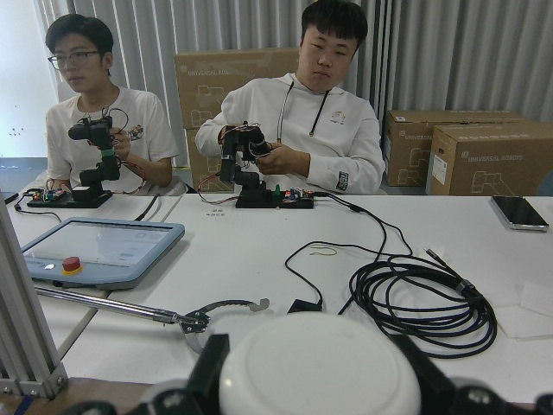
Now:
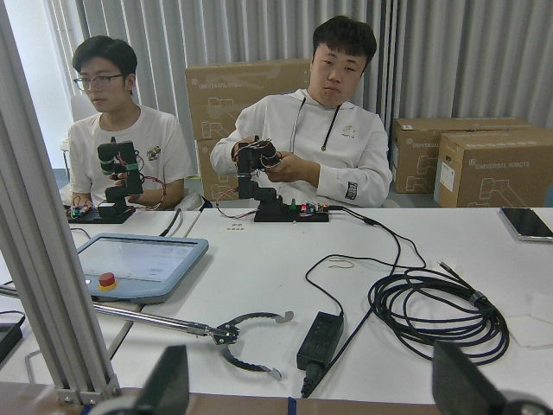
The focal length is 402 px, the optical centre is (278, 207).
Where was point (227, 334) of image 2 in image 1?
[196, 322]
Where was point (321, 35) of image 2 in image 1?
[311, 16]
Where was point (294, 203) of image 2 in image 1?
[278, 189]
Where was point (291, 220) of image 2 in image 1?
[274, 206]
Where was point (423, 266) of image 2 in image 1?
[409, 254]
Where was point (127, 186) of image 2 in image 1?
[102, 170]
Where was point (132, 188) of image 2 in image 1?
[107, 171]
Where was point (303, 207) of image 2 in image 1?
[287, 193]
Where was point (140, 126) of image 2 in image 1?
[119, 106]
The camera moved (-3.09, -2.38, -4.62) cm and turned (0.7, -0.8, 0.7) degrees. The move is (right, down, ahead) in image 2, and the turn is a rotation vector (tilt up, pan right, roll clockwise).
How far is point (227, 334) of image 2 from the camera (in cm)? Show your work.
In image 1: (196, 322)
Lens distortion: small
Corrected for the turn = (196, 322) rotated by (-0.7, 0.8, -0.7) degrees = (203, 328)
Parallax in x = 203 - 227 = -24 px
Pixels from centre = 203 - 278 = -75 px
Depth = (focal length * move right - pixels from centre * move ahead) / parallax = (402 * (-3.09) - (-75) * (-4.62)) / (-24) = (-1242.18 - 346.5) / (-24) = -1588.68 / (-24) = 66.2 cm
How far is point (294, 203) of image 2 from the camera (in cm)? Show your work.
In image 1: (278, 189)
Lens distortion: small
Corrected for the turn = (278, 189) rotated by (-0.7, 0.8, -0.7) degrees = (283, 194)
Parallax in x = 283 - 294 = -11 px
Pixels from centre = 283 - 278 = 5 px
Depth = (focal length * move right - pixels from centre * move ahead) / parallax = (402 * (-3.09) - 5 * (-4.62)) / (-11) = (-1242.18 - (-23.1)) / (-11) = -1219.08 / (-11) = 110.8 cm
